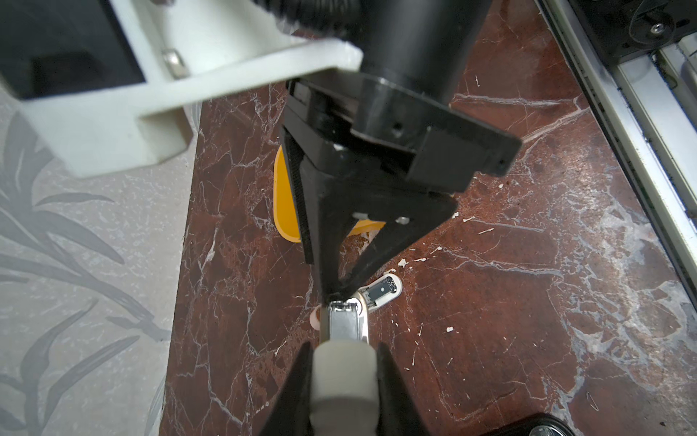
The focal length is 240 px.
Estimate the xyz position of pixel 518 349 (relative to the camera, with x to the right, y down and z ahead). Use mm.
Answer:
(162, 117, 231)

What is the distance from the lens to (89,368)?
407mm

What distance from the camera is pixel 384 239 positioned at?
120mm

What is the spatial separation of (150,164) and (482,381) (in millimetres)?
300

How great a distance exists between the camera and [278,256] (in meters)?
0.40

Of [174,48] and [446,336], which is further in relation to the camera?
[446,336]

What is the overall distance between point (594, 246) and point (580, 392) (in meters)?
0.12

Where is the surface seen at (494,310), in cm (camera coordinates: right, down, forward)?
(14.8, 8.8, 24.7)

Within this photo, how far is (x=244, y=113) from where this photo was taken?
561 millimetres

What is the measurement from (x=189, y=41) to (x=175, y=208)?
633 mm

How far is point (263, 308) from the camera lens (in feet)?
1.28

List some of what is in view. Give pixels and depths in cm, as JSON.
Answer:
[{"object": "beige stapler", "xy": [343, 380], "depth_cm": 7.1}]

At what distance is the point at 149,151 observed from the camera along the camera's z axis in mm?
67

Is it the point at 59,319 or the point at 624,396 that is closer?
the point at 624,396

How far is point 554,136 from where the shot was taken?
0.26m

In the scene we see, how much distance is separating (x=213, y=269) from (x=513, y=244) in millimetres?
490

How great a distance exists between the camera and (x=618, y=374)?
7.79 inches

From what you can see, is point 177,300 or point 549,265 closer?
point 549,265
